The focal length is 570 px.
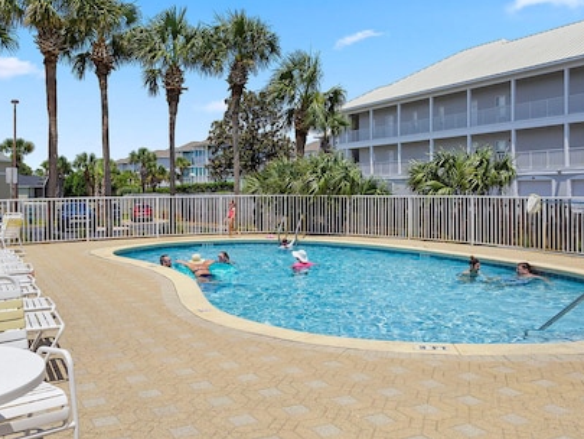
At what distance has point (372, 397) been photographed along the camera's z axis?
14.8ft

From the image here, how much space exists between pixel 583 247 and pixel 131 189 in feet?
161

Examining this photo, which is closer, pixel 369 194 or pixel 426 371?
pixel 426 371

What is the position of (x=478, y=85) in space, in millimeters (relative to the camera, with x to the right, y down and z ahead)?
(10767, -7742, 33302)

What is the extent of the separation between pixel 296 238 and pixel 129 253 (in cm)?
531

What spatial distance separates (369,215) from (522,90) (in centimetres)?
1811

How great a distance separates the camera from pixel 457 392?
467 cm

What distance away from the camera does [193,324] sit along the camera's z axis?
23.0 feet

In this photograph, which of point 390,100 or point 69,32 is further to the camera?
point 390,100

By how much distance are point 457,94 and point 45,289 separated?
3117 cm

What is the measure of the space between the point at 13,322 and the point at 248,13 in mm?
23127

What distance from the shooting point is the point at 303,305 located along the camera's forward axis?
35.9 feet

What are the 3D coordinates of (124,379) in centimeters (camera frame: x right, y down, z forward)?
(-145, 138, 497)

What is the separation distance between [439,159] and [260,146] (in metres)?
32.7

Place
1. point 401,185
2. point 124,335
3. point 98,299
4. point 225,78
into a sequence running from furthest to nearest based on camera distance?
point 401,185 > point 225,78 > point 98,299 > point 124,335

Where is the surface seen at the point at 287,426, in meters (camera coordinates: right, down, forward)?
(-0.03, 1.41, 3.94)

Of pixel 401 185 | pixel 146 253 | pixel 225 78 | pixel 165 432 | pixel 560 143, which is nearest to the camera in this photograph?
pixel 165 432

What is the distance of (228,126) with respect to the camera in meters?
51.7

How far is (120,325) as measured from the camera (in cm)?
696

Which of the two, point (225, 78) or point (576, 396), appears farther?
point (225, 78)

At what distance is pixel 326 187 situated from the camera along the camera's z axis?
19819 mm

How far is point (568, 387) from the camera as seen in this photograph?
4775mm

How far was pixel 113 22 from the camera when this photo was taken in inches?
862
